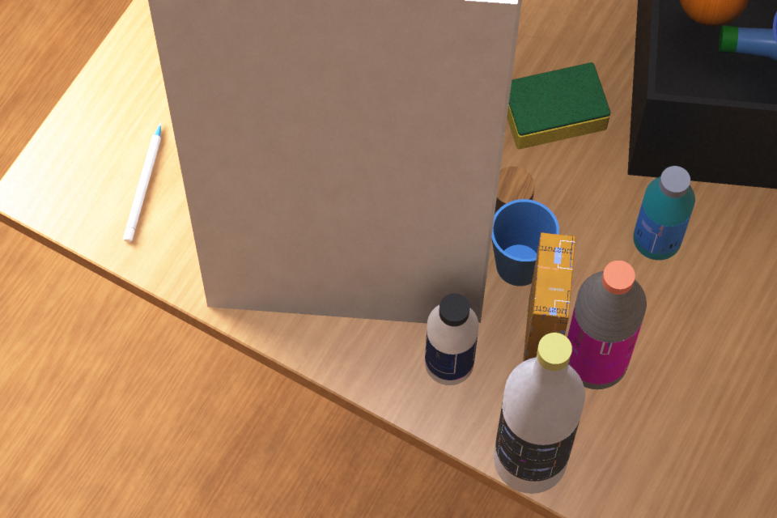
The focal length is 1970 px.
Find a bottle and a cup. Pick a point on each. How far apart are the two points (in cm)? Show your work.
Bottle: pixel (606, 325), depth: about 191.3 cm
Cup: pixel (520, 238), depth: about 210.9 cm
Gap across the image: about 11.2 cm
Depth gap = 210.9 - 191.3 = 19.6 cm
Straight-line distance = sqrt(gap across the image^2 + depth gap^2) = sqrt(11.2^2 + 19.6^2) = 22.6 cm
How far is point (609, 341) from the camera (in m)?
1.94
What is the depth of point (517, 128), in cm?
214.1
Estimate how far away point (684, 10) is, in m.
2.19
